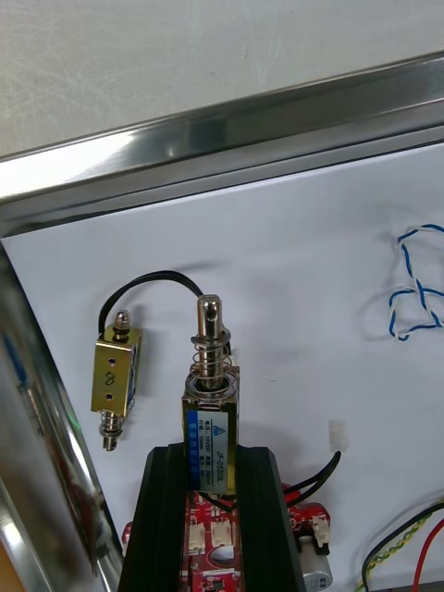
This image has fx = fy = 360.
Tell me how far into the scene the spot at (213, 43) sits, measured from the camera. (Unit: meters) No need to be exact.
0.12 m
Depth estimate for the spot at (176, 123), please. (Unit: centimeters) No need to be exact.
9 cm
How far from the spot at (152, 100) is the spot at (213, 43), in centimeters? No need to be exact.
3 cm
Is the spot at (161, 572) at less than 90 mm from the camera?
Yes
